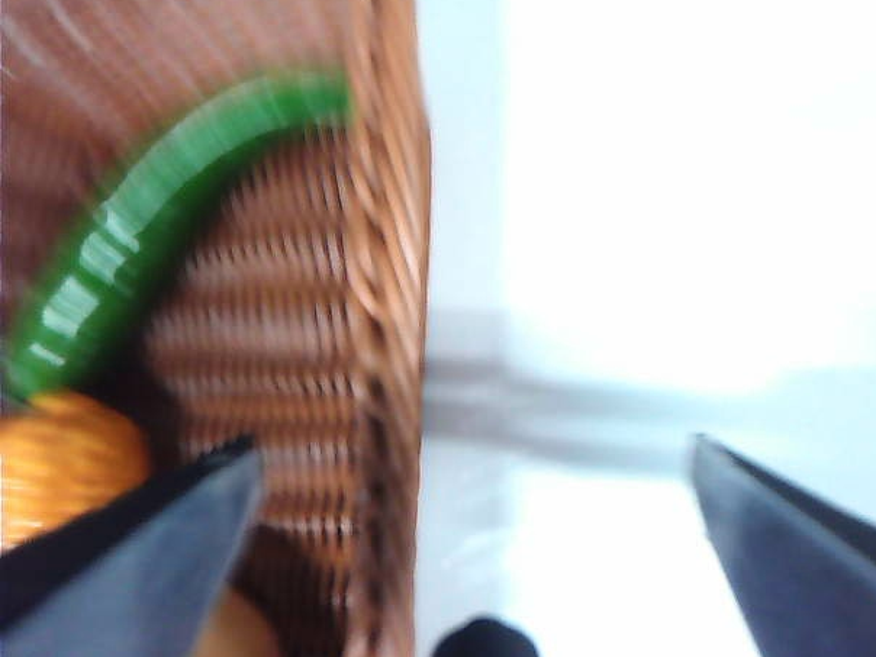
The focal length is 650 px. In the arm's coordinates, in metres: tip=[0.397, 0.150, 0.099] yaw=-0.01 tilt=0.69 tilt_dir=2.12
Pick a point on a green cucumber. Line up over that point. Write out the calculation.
Green cucumber: pixel (147, 225)
Where the gripper would land: (578, 474)
Error right in the image: about -0.125 m
Error up in the image: about 0.075 m
Image right, in the arm's axes = (cos(yaw), sin(yaw)) = (cos(-0.01), sin(-0.01)) = (1.000, -0.010)
Image up, in the arm's axes = (-sin(yaw), cos(yaw)) = (0.010, 1.000)
Move = error right * image right + error up * image up = -0.125 * (1.000, -0.010) + 0.075 * (0.010, 1.000) = (-0.124, 0.076) m
Target = tip + move = (0.397, 0.150) + (-0.124, 0.076) = (0.273, 0.226) m
Distance to move = sqrt((-0.124)^2 + 0.076^2) = 0.145 m
Lined up to begin with (within 0.02 m)? 0.145 >= 0.02, so no
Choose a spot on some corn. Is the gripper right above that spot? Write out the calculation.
Corn: pixel (58, 464)
Where the gripper would land: (578, 474)
Error right in the image: about -0.136 m
Error up in the image: about 0.001 m
Image right, in the arm's axes = (cos(yaw), sin(yaw)) = (cos(-0.01), sin(-0.01)) = (1.000, -0.010)
Image up, in the arm's axes = (-sin(yaw), cos(yaw)) = (0.010, 1.000)
Move = error right * image right + error up * image up = -0.136 * (1.000, -0.010) + 0.001 * (0.010, 1.000) = (-0.136, 0.002) m
Target = tip + move = (0.397, 0.150) + (-0.136, 0.002) = (0.261, 0.152) m
Distance to move = sqrt((-0.136)^2 + 0.002^2) = 0.136 m
Lined up (within 0.02 m)? 0.136 >= 0.02, so no
